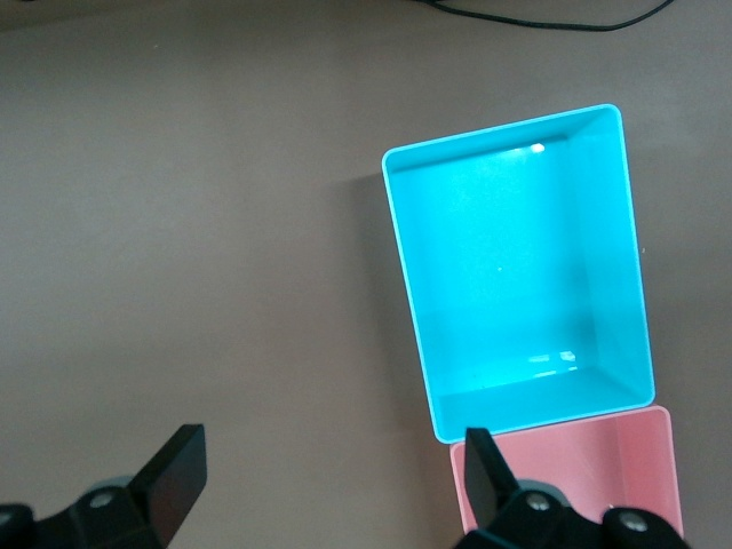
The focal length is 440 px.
In the plane perpendicular to the gripper's axis, the tool must move to align with the blue bin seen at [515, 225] by 19.4 centimetres to the right and 7.7 centimetres up.
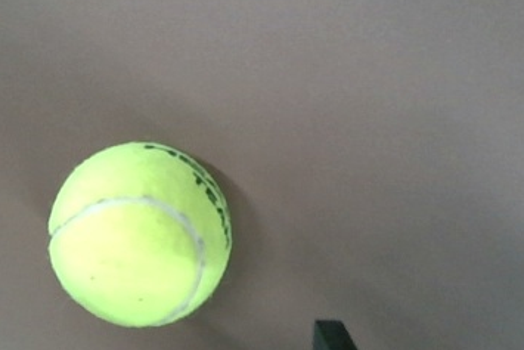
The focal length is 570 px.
In the plane perpendicular to the gripper's axis, the tool must move to align with the tennis ball by 0.4 centimetres to the left and 2.9 centimetres up.
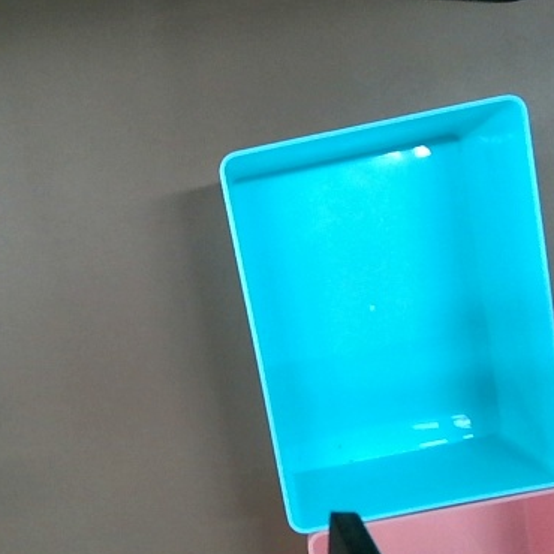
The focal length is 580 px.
In the plane perpendicular to the gripper's axis, the tool must move to align with the blue bin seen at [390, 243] by 19.2 centimetres to the right and 8.1 centimetres up.
